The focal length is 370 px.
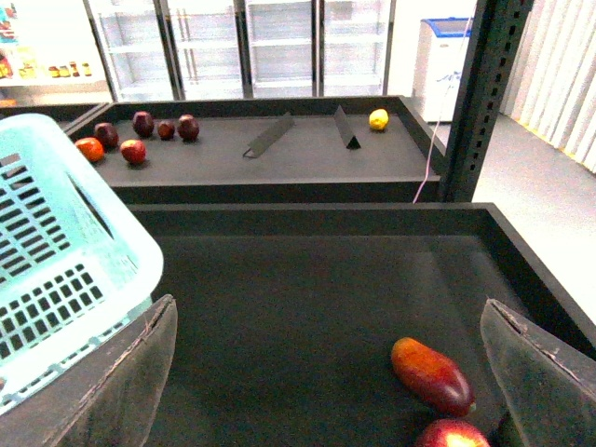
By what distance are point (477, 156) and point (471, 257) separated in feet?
0.68

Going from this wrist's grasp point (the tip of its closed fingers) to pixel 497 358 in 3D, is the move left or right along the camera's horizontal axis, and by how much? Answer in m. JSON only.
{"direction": "right", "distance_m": 0.043}

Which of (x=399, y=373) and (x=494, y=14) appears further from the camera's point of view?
(x=494, y=14)

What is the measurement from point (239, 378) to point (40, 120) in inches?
16.16

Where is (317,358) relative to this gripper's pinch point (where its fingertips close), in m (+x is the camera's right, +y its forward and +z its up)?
(0.021, 0.460, -0.176)

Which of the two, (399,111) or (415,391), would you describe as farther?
(399,111)

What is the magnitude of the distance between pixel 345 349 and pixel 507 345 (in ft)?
1.68

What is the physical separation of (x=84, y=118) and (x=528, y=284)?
4.784ft

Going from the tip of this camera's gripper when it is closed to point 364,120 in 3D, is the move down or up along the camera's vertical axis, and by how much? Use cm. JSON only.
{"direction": "up", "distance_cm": 44.8}

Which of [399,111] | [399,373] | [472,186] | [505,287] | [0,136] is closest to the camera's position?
[0,136]

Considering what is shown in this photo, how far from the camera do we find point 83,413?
6.2 centimetres

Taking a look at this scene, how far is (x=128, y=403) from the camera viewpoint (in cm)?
7.6

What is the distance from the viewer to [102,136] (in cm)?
125.0

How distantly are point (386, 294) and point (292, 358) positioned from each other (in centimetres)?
21.6

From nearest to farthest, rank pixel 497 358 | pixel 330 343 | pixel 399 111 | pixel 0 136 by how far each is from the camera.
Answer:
pixel 497 358 < pixel 0 136 < pixel 330 343 < pixel 399 111

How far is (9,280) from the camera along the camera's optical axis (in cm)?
44.2

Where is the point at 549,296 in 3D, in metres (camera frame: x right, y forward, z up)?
(0.400, 0.584, -0.109)

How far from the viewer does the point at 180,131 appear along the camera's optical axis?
4.269ft

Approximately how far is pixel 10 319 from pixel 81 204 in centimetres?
17.4

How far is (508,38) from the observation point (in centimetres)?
62.0

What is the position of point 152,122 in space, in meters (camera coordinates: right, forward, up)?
(-0.542, 1.371, 0.392)

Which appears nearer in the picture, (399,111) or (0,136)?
(0,136)

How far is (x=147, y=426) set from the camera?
0.279 feet

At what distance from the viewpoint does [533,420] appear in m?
0.08

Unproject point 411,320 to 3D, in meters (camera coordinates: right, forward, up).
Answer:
(0.190, 0.622, -0.156)

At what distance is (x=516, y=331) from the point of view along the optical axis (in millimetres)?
85

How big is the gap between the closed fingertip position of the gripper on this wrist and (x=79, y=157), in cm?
34.5
